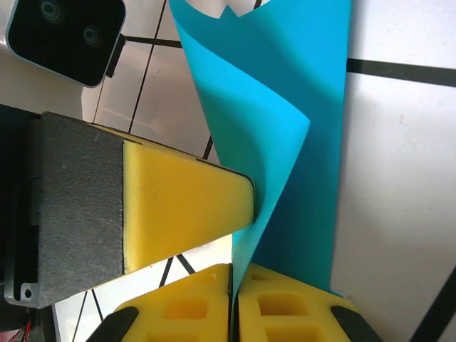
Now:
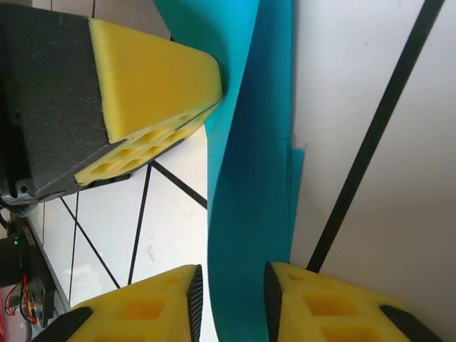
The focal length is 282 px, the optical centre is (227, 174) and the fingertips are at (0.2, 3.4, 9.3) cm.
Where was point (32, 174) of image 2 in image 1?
[39, 282]
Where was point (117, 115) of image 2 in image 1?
[137, 244]
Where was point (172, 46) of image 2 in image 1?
[206, 169]
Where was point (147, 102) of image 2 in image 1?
[173, 228]
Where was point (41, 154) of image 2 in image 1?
[52, 267]
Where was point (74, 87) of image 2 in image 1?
[97, 206]
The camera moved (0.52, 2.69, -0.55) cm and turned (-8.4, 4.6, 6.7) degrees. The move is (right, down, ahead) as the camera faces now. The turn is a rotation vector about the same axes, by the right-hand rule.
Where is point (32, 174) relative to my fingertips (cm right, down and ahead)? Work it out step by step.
In image 1: (39, 282)
Lens distortion: small
Without the rotation = (39, 282) rotated by (8.4, -4.6, -6.7) degrees = (27, 264)
Disparity in y = 264 - 174 = 90 px
Pixels from centre = 264 - 174 = 90 px
Depth = (focal length · move down - pixels from centre · move ahead) / disparity = (282 · 2.69 - 90 · (-0.55)) / 90 = (758.58 - (-49.5)) / 90 = 808.08 / 90 = 9.0 cm
Right of the camera = (x - centre x) · depth / focal length = (32 - 227) · 9.0 / 282 = -6.2 cm
Down from the camera = (y - centre y) · depth / focal length = (174 - 174) · 9.0 / 282 = 0.0 cm
From the fingertips = (right, down, depth) - fingertips = (-6.2, 0.0, 9.0) - (0.2, 3.4, 9.3) = (-6.4, -3.4, -0.3) cm
Between the fingers? no
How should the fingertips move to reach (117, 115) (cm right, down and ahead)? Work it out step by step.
In image 1: (137, 244)
Lens distortion: small
Without the rotation = (137, 244) rotated by (8.4, -4.6, -6.7) degrees = (121, 214)
Disparity in y = 214 - 115 = 99 px
Pixels from centre = 214 - 174 = 40 px
Depth = (focal length · move down - pixels from centre · move ahead) / disparity = (282 · 2.69 - 40 · (-0.55)) / 99 = (758.58 - (-22)) / 99 = 780.58 / 99 = 7.9 cm
Right of the camera = (x - centre x) · depth / focal length = (117 - 227) · 7.9 / 282 = -3.1 cm
Down from the camera = (y - centre y) · depth / focal length = (115 - 174) · 7.9 / 282 = -1.7 cm
From the fingertips = (right, down, depth) - fingertips = (-3.1, -1.7, 7.9) - (0.2, 3.4, 9.3) = (-3.3, -5.1, -1.4) cm
Between the fingers? no
